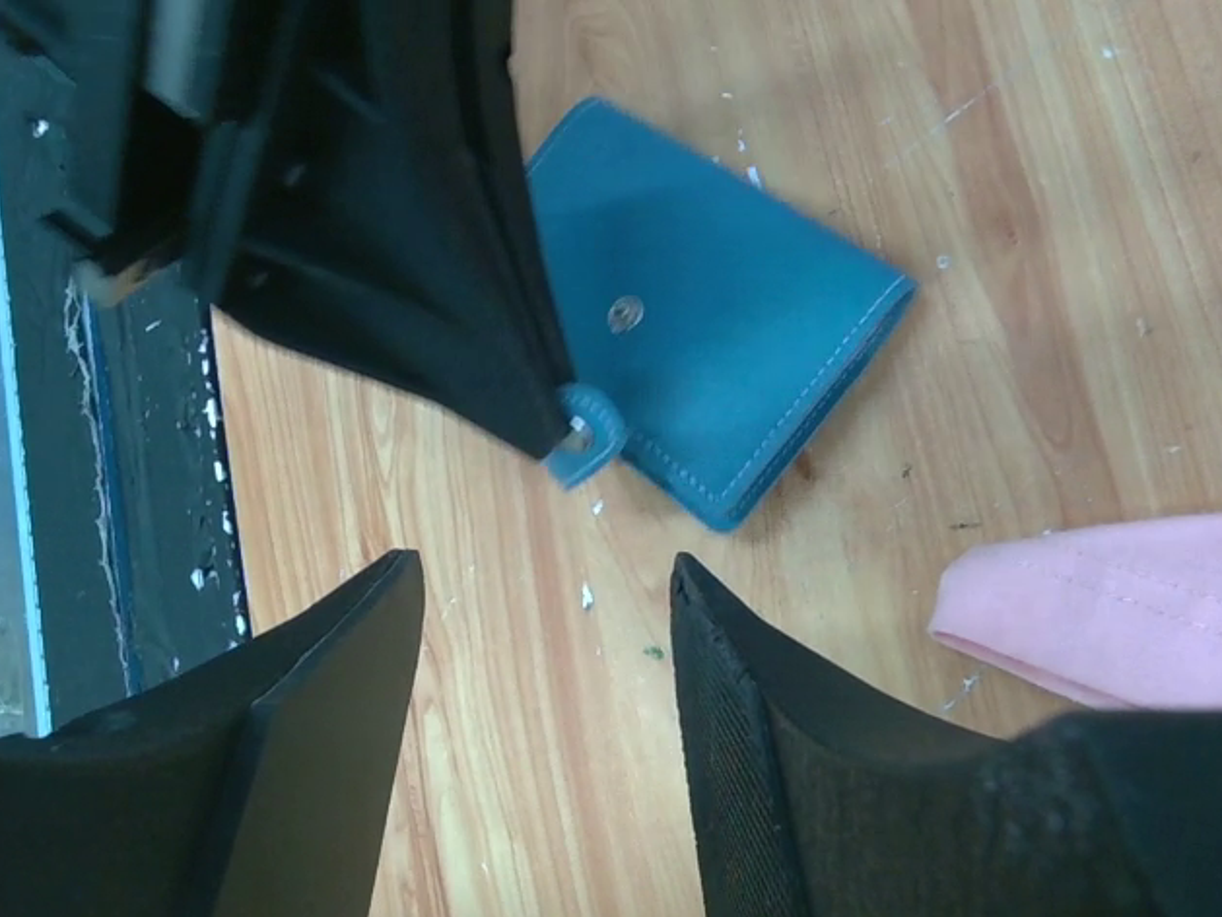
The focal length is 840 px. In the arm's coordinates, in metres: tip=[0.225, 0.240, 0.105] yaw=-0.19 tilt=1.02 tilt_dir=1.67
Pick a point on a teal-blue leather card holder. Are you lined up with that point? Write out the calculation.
Teal-blue leather card holder: pixel (731, 311)
Spot straight below the gripper: (688, 557)
Gap right in the image: about 0.019 m
Gap up in the image: about 0.061 m
Image right, in the arm's axes = (cos(yaw), sin(yaw)) = (cos(-0.19), sin(-0.19)) = (0.982, -0.189)
Image up, in the arm's axes = (-sin(yaw), cos(yaw)) = (0.189, 0.982)
Move = gap right * image right + gap up * image up = 0.019 * (0.982, -0.189) + 0.061 * (0.189, 0.982) = (0.030, 0.056) m
Target = tip + move = (0.225, 0.240) + (0.030, 0.056) = (0.255, 0.296) m
Distance to move = sqrt(0.030^2 + 0.056^2) = 0.064 m
Lined up (within 0.02 m)? 0.064 >= 0.02, so no
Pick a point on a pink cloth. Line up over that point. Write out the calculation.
Pink cloth: pixel (1205, 611)
Spot straight below the gripper: (688, 557)
Gap right in the image: about 0.115 m
Gap up in the image: about -0.008 m
Image right, in the arm's axes = (cos(yaw), sin(yaw)) = (cos(-0.19), sin(-0.19)) = (0.982, -0.189)
Image up, in the arm's axes = (-sin(yaw), cos(yaw)) = (0.189, 0.982)
Move = gap right * image right + gap up * image up = 0.115 * (0.982, -0.189) + (-0.008) * (0.189, 0.982) = (0.111, -0.030) m
Target = tip + move = (0.225, 0.240) + (0.111, -0.030) = (0.336, 0.210) m
Distance to move = sqrt(0.111^2 + (-0.030)^2) = 0.115 m
Lined up to begin with (within 0.02 m)? 0.115 >= 0.02, so no
